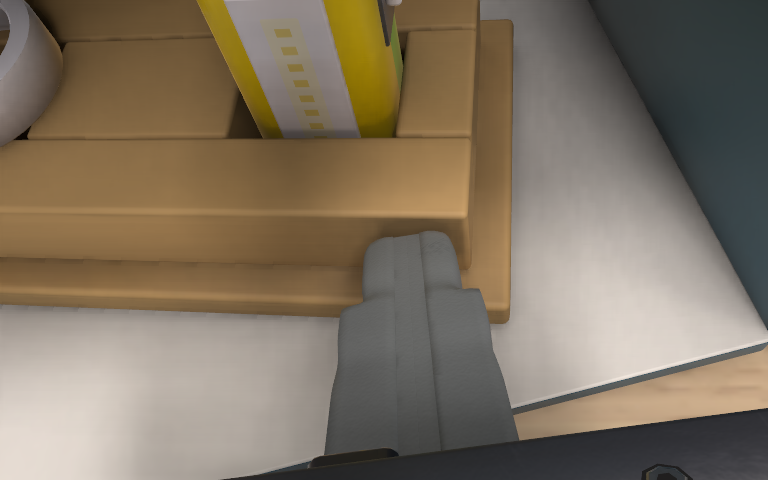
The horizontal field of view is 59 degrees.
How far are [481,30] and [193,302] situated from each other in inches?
4.75

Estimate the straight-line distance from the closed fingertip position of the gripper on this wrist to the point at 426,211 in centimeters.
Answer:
1.7

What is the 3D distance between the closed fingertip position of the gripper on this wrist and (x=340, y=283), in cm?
2.5

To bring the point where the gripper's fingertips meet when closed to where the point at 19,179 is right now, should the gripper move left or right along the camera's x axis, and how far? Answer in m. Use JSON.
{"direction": "left", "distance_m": 0.100}

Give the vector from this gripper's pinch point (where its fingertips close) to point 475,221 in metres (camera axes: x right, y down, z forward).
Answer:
(0.018, -0.012, 0.020)

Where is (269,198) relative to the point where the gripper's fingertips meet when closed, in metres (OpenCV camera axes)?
(-0.034, -0.017, -0.002)

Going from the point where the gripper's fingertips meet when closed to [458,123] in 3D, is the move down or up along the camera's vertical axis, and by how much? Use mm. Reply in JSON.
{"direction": "up", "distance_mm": 35}

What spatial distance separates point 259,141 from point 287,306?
0.146 feet

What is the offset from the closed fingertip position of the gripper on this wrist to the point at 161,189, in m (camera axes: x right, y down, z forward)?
(-0.061, -0.020, 0.004)

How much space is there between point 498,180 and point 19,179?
126 millimetres

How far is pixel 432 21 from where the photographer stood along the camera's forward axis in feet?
0.597

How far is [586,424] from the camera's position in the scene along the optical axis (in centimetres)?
17.9

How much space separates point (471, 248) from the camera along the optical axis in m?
0.174

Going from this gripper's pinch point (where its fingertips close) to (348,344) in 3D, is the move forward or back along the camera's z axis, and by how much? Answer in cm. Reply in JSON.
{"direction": "back", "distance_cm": 4.3}

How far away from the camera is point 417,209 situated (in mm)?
155

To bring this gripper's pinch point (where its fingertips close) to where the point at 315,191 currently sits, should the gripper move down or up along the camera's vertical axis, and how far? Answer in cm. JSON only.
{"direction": "up", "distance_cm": 1.9}

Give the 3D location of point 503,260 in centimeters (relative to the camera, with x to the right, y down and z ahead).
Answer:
(3.1, 0.5, 17.7)

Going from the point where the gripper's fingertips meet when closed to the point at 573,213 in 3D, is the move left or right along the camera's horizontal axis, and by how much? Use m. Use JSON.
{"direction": "right", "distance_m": 0.047}

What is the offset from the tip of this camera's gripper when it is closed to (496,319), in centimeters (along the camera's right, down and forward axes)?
(2.2, 1.3, 1.3)

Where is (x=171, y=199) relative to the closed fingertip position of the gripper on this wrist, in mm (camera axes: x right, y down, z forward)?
(-58, -17, 2)
